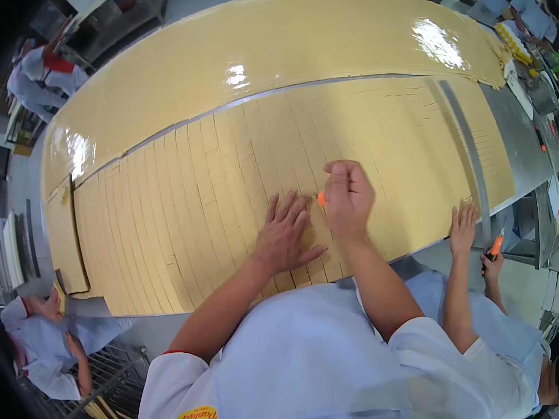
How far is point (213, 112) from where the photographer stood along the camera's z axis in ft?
1.679

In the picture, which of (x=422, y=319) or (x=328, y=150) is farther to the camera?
(x=328, y=150)

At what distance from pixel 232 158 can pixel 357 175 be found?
0.313 meters

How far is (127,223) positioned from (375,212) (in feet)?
2.243

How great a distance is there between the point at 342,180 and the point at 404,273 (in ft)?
1.808

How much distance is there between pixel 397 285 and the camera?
31.0 centimetres

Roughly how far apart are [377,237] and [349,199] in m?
0.232

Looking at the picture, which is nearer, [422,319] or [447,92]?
[422,319]

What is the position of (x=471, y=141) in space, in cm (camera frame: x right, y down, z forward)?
(50.1, -18.6, 38.0)

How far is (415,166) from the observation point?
18.47 inches

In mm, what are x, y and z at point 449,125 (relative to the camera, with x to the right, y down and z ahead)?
(497, -258, 459)

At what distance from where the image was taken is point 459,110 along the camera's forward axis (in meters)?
0.386

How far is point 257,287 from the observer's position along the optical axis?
0.385m

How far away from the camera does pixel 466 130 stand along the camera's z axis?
382mm

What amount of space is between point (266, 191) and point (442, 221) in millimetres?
473

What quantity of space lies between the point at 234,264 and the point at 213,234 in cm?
8.5

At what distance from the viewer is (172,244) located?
505 mm

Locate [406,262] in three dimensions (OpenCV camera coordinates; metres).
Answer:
(0.450, 0.193, 0.660)

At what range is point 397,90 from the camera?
0.473 m

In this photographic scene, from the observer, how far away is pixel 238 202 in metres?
0.495
